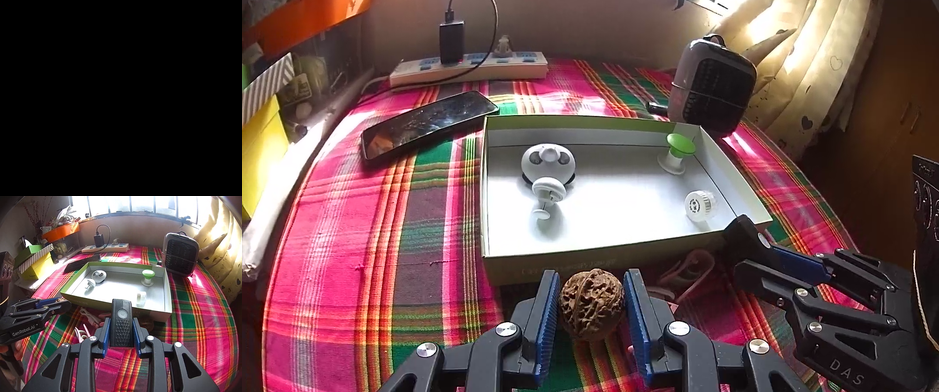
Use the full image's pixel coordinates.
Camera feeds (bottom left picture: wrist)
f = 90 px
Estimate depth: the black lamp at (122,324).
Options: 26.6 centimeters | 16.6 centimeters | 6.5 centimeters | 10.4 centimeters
10.4 centimeters
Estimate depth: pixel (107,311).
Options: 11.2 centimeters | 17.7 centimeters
17.7 centimeters
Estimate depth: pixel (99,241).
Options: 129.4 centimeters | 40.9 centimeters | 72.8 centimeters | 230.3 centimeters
40.9 centimeters
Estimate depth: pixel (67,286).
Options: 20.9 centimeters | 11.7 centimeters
20.9 centimeters
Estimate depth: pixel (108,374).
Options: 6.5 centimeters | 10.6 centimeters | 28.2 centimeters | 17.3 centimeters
10.6 centimeters
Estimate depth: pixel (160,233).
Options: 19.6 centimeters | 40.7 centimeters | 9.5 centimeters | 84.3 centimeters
40.7 centimeters
